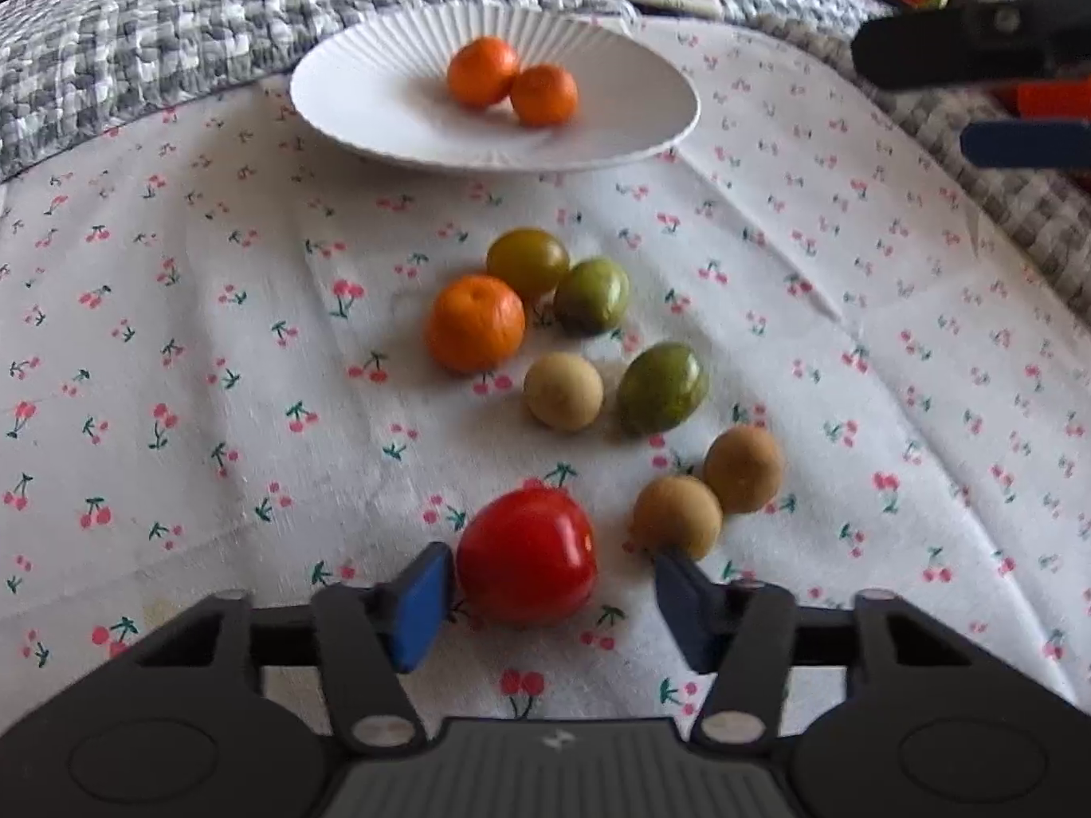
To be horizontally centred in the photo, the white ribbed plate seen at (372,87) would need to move right.
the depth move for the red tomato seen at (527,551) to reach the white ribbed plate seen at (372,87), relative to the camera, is farther
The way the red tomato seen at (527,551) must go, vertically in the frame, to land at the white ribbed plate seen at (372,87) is up.
